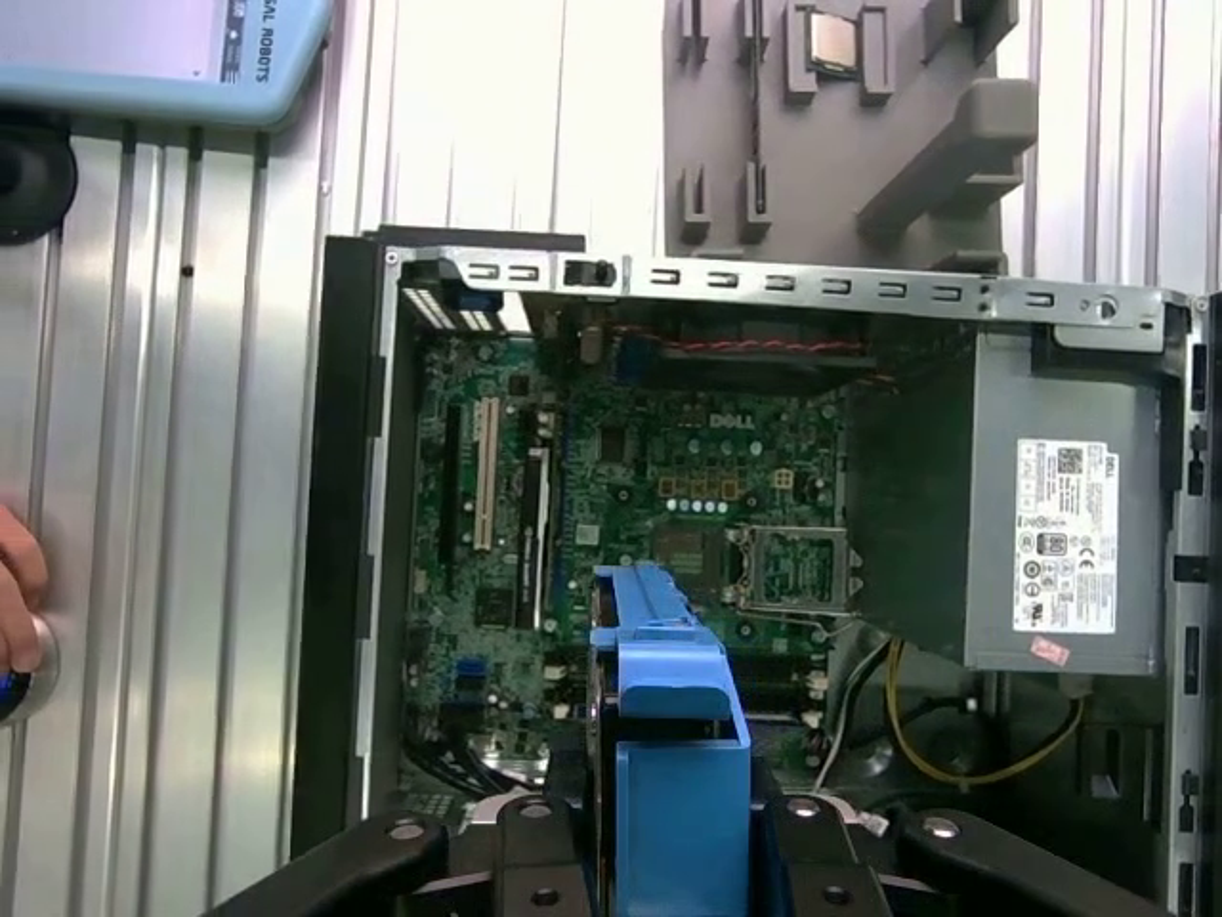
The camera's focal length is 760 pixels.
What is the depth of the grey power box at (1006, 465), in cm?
30.8
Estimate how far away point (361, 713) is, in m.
0.284
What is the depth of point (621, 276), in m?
0.287
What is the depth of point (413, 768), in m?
0.429
